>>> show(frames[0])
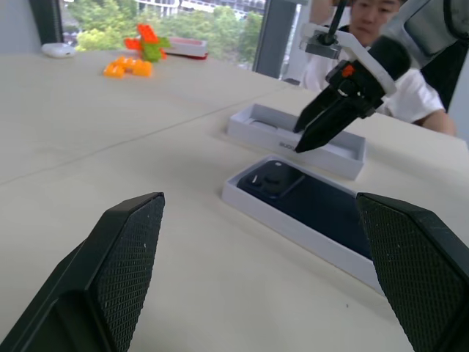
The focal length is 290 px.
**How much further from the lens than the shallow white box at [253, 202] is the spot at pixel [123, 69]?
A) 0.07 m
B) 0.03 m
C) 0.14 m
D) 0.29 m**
D

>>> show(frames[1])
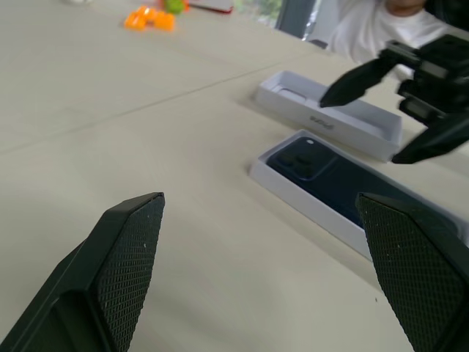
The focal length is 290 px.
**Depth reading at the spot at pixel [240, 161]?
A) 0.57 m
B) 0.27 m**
B

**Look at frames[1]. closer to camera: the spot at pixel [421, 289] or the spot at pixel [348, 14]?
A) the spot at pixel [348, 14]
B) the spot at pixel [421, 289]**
B

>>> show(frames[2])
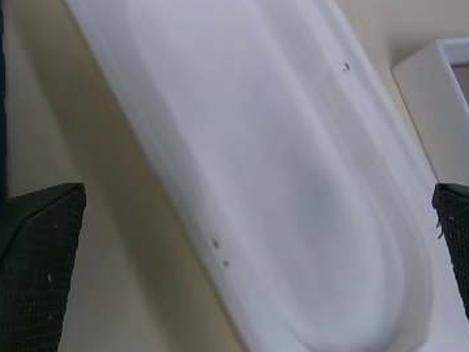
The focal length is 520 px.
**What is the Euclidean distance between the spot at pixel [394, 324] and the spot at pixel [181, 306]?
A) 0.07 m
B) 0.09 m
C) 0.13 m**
A

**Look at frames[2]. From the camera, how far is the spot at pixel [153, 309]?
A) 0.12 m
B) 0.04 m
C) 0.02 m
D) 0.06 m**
A

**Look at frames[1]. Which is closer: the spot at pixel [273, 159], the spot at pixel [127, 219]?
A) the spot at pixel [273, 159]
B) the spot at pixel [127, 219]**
B

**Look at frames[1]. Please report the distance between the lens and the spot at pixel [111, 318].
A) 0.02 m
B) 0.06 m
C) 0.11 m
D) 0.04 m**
B

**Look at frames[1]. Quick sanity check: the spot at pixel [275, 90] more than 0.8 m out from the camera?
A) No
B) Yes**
A

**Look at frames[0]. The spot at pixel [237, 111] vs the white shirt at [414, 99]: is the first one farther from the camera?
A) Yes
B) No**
B

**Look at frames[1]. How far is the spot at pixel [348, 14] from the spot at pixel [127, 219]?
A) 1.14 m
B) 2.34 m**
A

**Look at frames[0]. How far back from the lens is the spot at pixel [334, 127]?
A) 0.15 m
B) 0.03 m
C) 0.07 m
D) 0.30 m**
D

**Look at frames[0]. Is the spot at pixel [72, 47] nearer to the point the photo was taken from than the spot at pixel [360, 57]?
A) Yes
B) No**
B

